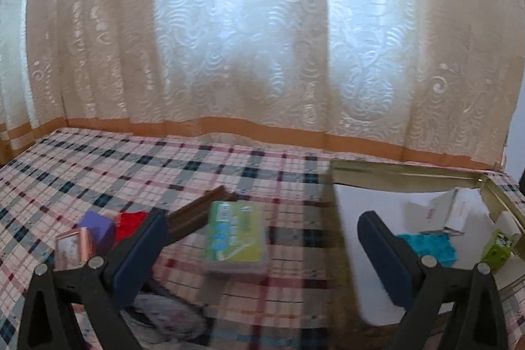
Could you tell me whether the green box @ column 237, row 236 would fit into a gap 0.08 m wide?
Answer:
Yep.
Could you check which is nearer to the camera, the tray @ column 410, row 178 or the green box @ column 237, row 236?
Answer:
green box
